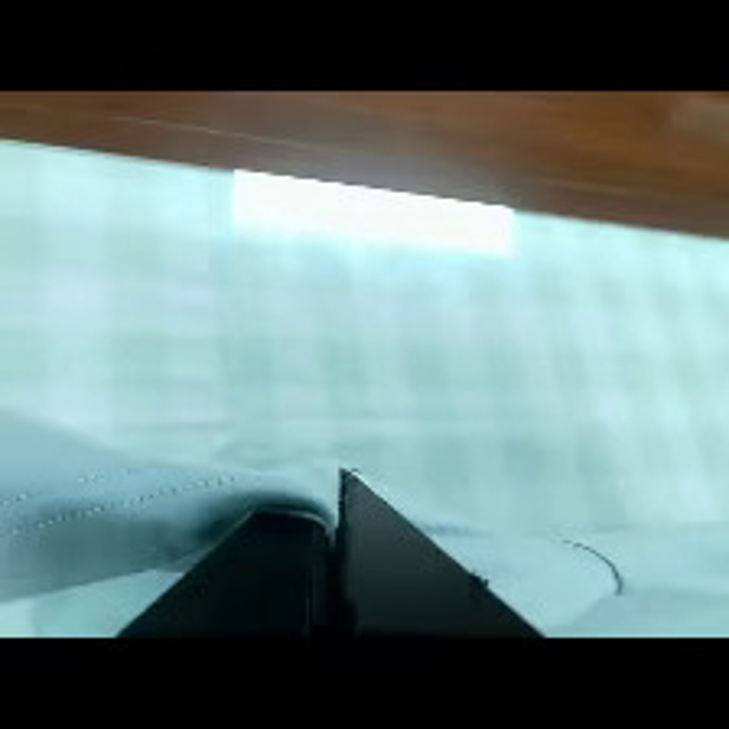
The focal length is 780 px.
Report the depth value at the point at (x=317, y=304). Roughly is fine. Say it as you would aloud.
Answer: Fifty-nine centimetres
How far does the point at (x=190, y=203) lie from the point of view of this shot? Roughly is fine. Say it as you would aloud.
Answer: Fifty-eight centimetres
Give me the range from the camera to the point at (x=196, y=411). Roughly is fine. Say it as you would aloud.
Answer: Fifty-two centimetres
